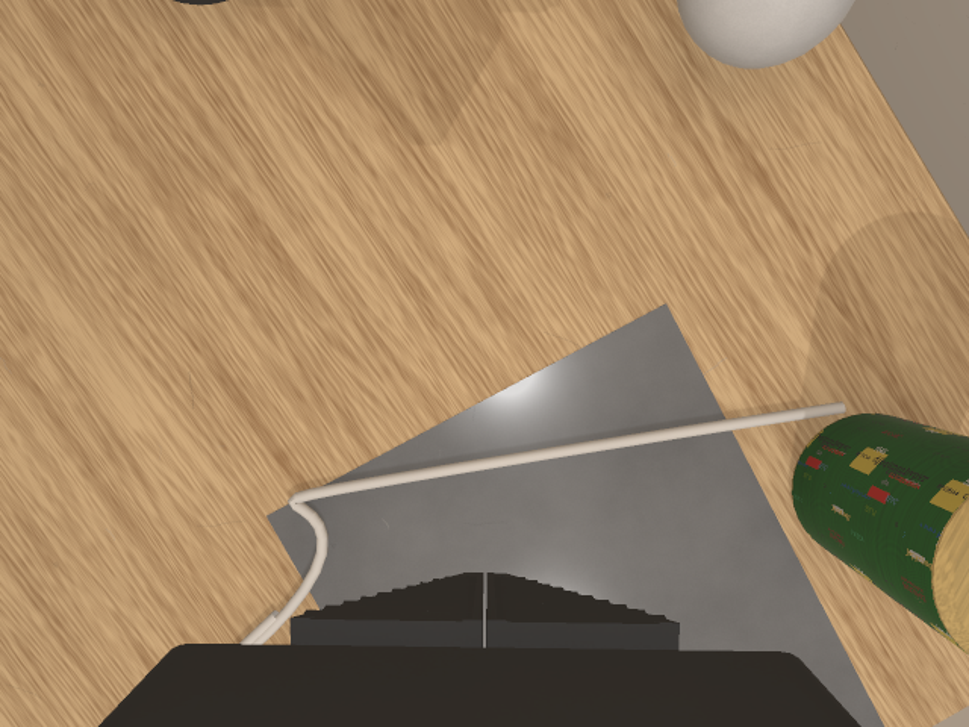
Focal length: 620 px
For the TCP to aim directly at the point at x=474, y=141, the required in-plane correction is 1 cm left and 15 cm up.
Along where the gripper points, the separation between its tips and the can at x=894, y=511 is 8 cm.
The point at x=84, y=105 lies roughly 31 cm from the fingertips.
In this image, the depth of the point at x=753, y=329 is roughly 31 cm.
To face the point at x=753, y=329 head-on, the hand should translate 13 cm right and 6 cm up.
